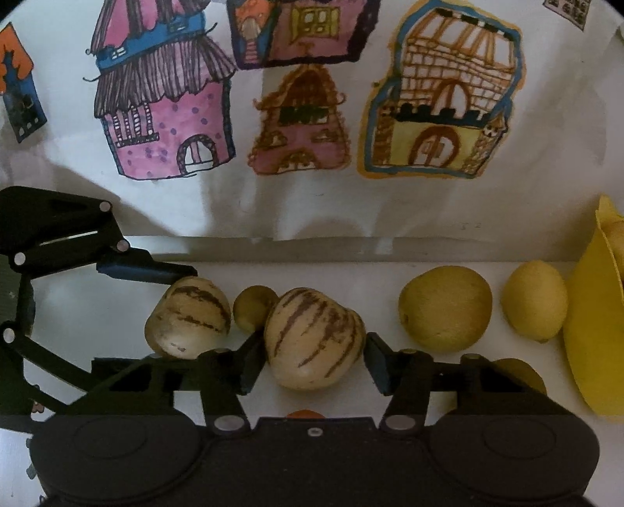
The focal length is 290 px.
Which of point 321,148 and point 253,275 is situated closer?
point 321,148

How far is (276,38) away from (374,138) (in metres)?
0.067

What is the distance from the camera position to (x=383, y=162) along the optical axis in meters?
0.142

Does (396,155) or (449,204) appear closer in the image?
(396,155)

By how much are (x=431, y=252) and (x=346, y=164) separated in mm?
106

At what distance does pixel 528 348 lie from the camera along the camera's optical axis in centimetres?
18.1

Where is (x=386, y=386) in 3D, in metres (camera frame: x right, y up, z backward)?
(0.027, -0.045, -0.103)

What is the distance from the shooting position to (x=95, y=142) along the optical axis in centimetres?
11.3

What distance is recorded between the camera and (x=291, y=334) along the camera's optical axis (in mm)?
124

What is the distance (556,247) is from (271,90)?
0.281 m

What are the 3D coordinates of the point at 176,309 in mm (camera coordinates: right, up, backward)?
(-70, -20, -135)

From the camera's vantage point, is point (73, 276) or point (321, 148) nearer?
point (321, 148)

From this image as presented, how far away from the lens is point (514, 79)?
10.0 cm

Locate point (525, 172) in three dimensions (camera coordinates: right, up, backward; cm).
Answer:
(13.8, 6.4, -14.8)

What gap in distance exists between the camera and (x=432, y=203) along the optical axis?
0.548 feet

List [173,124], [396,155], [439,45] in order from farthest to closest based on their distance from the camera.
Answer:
[396,155], [173,124], [439,45]

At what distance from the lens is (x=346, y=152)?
13.7cm

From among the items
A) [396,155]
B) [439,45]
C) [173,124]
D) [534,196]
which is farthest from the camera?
[534,196]

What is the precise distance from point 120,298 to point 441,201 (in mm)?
226

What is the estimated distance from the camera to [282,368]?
0.407 ft

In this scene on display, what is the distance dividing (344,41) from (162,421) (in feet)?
0.461

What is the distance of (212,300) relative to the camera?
0.467 feet

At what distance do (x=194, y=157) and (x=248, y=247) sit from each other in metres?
0.079
